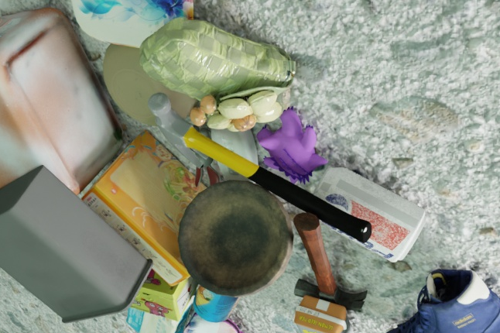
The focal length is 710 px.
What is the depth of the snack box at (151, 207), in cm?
109.0
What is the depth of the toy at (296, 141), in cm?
92.8
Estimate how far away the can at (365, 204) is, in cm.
91.2
